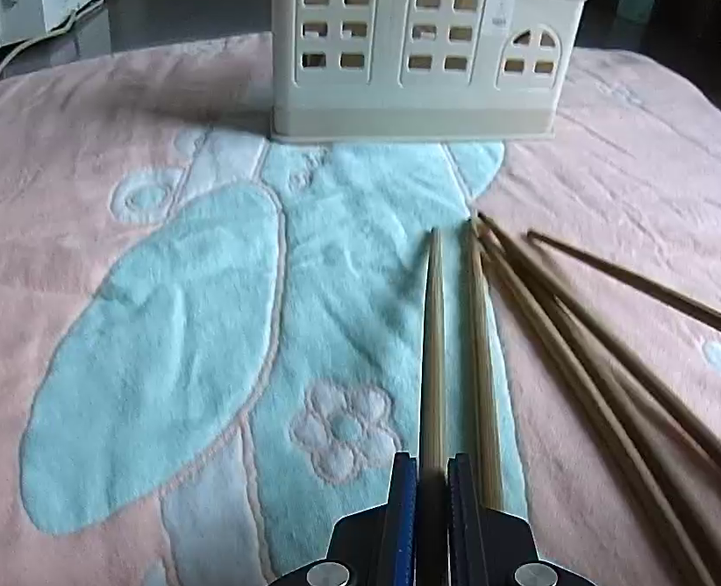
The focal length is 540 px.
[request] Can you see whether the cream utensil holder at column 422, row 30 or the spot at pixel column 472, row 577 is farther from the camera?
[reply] the cream utensil holder at column 422, row 30
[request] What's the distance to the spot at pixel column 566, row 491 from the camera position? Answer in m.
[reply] about 0.164 meters
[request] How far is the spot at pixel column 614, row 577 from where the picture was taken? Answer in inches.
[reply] about 5.5 inches
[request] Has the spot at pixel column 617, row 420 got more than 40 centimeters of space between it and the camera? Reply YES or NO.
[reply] NO
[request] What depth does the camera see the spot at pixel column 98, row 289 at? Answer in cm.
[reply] about 22.7 centimeters
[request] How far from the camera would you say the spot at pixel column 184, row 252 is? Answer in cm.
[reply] about 24.6 centimeters
